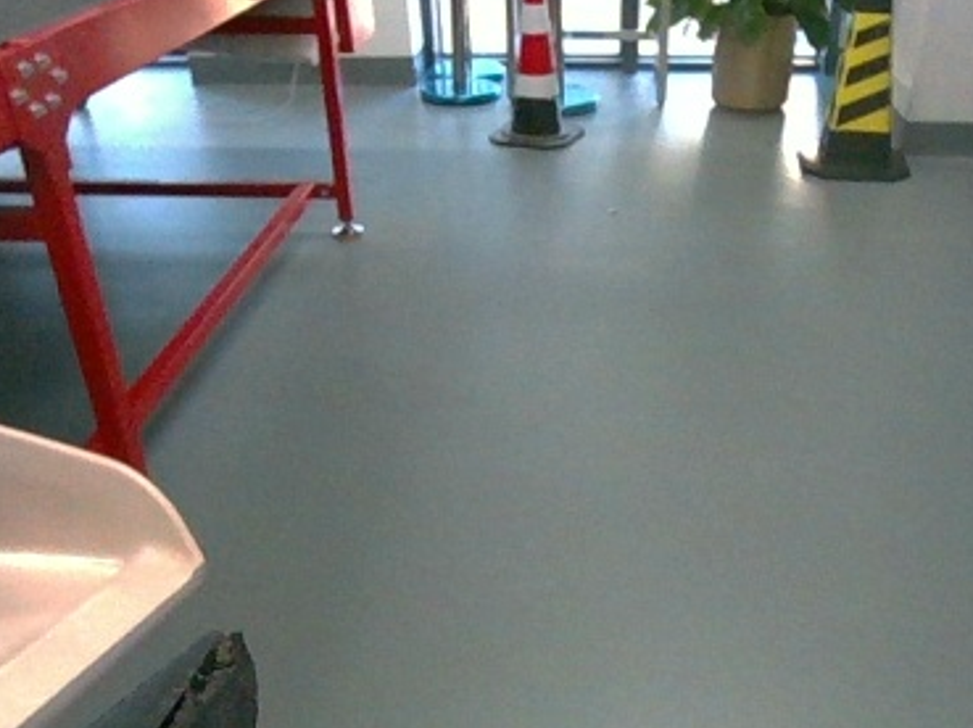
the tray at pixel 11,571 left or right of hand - Left
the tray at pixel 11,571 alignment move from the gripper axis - Left 0.177m, down 0.116m
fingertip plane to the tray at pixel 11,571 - 0.163m
